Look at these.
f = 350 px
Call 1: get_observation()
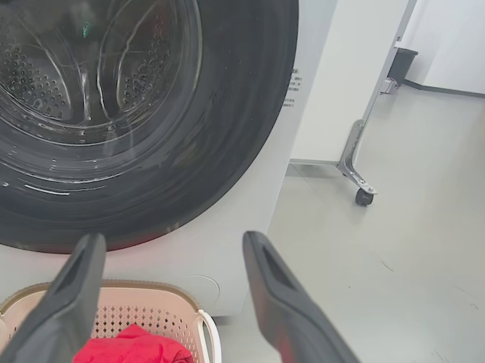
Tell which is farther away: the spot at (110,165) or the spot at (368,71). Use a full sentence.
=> In this photo, of the spot at (110,165) and the spot at (368,71), the more distant one is the spot at (368,71).
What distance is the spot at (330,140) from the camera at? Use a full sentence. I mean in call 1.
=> The spot at (330,140) has a depth from the camera of 1.311 m.
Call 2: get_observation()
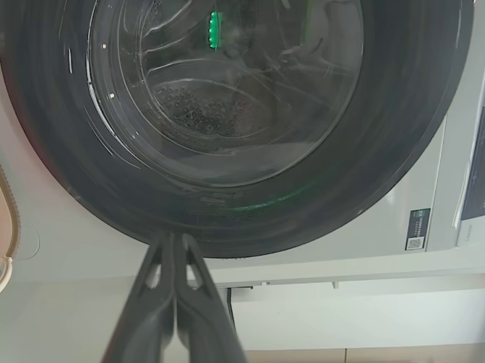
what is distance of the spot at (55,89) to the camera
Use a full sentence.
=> Measured from the camera, the spot at (55,89) is 0.390 m away.
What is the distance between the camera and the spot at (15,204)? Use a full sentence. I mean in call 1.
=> Seen from the camera, the spot at (15,204) lies at a depth of 0.391 m.
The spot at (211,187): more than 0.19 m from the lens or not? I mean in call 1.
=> Yep
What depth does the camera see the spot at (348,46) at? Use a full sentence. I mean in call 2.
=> Measured from the camera, the spot at (348,46) is 0.433 m away.
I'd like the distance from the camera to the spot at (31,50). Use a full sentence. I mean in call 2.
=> The distance between the lens and the spot at (31,50) is 0.356 m.
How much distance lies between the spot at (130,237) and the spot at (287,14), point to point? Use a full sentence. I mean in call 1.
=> The vector from the spot at (130,237) to the spot at (287,14) has a length of 0.326 m.
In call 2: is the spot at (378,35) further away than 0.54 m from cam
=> Nope
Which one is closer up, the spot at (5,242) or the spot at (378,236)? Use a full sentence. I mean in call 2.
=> Between the spot at (378,236) and the spot at (5,242), the nearer to the camera turns out to be the spot at (5,242).
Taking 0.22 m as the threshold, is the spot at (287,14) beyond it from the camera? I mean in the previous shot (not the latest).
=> Yep
